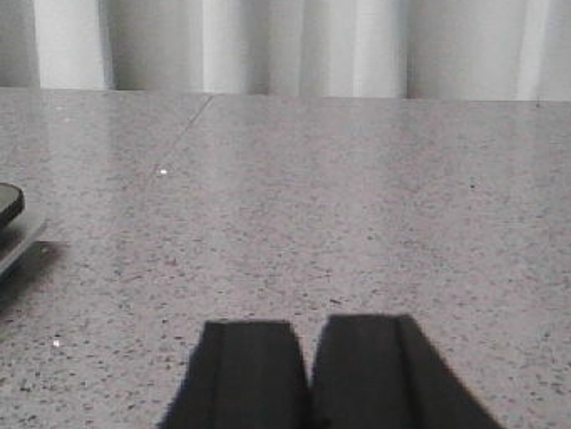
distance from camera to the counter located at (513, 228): 44.4 centimetres
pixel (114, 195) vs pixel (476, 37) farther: Pixel (476, 37)
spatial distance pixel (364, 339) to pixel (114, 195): 40.0 centimetres
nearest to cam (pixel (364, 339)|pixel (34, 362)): Pixel (364, 339)
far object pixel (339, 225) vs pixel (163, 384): Pixel (339, 225)
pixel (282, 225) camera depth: 44.6 centimetres
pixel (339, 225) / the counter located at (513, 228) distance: 9.3 centimetres
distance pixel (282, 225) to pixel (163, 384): 15.1 centimetres
